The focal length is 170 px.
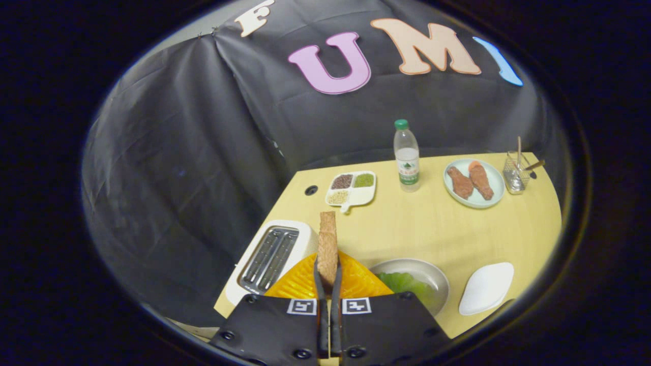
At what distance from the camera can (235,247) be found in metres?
0.632

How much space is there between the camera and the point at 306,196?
0.604m

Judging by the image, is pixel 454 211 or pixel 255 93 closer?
pixel 454 211

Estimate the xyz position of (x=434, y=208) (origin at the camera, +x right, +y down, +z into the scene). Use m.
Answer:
(0.267, 0.055, 0.367)

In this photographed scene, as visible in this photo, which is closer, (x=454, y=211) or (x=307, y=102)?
(x=454, y=211)

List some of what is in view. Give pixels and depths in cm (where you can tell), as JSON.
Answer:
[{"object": "counter", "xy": [432, 229], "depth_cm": 32.5}, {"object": "orange plate", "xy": [356, 279]}, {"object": "metal bowl", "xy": [430, 272], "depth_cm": 23.3}, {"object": "bread slice", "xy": [327, 244], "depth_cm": 11.8}, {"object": "water bottle", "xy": [407, 155]}, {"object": "toaster", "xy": [272, 256], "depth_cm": 23.3}]

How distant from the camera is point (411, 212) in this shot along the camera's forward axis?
15.28 inches

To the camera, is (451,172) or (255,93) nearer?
(451,172)

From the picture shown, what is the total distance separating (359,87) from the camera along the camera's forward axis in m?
0.462

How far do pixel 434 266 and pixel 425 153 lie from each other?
1.677 feet

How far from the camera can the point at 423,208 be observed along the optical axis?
38.0 centimetres

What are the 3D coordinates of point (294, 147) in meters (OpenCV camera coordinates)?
(-0.168, -0.227, 0.745)

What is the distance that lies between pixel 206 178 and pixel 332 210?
535 millimetres

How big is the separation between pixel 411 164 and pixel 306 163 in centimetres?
54.4

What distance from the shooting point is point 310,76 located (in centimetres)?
46.7

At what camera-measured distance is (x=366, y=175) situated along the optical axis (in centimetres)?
54.8

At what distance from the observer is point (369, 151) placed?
665mm

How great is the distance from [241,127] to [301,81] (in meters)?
0.359
